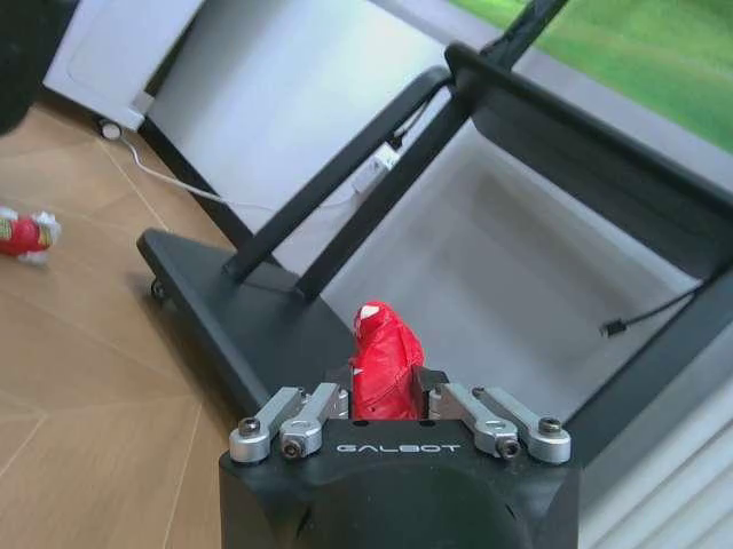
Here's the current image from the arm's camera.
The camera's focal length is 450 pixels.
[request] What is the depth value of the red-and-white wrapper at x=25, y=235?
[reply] approximately 53.7 cm
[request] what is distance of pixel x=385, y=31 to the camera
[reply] approximately 107.2 cm
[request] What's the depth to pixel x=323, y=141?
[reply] approximately 110.2 cm
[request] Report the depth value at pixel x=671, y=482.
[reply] approximately 59.0 cm
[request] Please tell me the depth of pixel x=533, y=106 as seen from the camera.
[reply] approximately 60.4 cm
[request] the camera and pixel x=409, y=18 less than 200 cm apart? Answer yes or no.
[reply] yes
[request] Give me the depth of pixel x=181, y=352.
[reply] approximately 63.7 cm
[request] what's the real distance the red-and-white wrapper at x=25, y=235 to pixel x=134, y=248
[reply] approximately 25.1 cm
